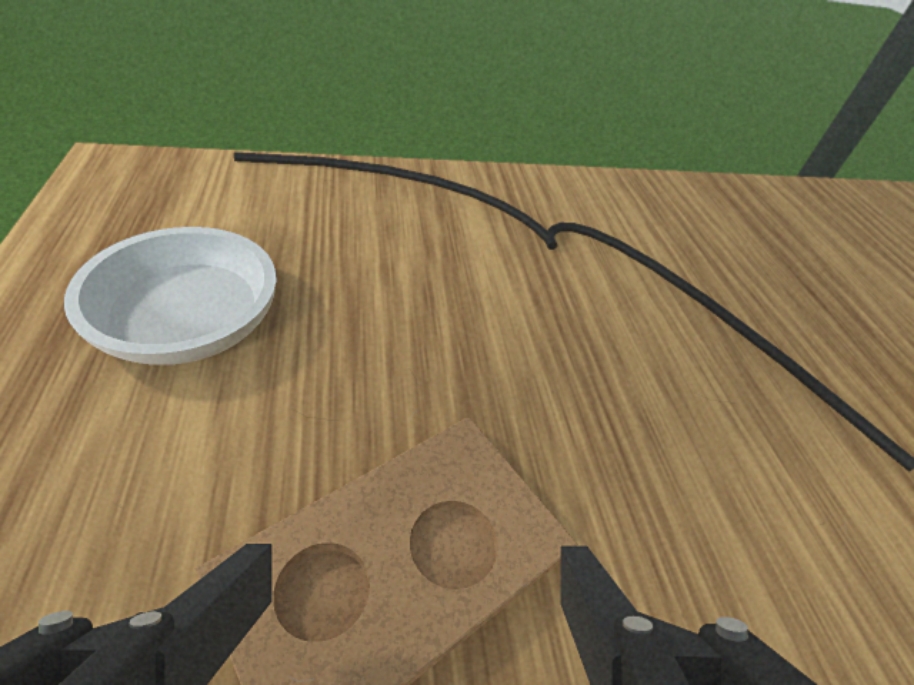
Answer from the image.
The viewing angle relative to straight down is 43°.
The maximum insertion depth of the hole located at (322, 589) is 0.6 cm.
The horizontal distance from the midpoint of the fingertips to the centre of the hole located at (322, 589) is 2.5 cm.
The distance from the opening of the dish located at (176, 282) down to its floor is 1.3 cm.
